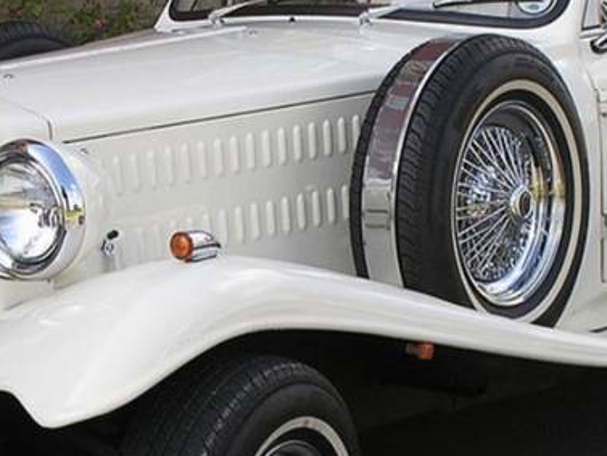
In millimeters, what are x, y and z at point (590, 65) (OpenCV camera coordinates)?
(823, -467, 4956)

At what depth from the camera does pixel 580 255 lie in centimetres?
470

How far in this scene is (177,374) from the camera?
3.47m

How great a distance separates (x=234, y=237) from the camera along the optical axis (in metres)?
4.17

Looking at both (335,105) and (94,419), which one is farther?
(335,105)

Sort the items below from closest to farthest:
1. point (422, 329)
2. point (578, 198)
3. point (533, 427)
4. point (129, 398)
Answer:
point (129, 398) → point (422, 329) → point (578, 198) → point (533, 427)

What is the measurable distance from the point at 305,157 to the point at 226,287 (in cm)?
97

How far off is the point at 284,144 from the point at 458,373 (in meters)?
0.72

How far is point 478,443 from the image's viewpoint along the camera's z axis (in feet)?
18.1

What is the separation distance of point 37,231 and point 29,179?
106mm

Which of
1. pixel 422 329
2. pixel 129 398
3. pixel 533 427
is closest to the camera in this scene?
pixel 129 398

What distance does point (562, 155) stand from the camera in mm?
4571

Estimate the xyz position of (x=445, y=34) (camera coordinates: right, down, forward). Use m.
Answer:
(0.40, -0.55, 4.92)

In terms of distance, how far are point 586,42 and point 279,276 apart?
70.0 inches

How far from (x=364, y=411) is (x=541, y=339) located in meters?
0.57

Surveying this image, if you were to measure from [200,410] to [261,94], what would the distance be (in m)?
1.09

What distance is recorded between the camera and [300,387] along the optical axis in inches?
138

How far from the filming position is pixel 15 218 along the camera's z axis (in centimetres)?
349

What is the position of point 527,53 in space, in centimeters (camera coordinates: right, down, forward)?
(57, -44, 439)

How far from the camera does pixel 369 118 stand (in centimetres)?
419

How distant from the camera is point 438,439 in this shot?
18.3 ft

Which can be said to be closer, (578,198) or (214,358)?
(214,358)

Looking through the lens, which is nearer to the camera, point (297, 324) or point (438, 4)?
point (297, 324)
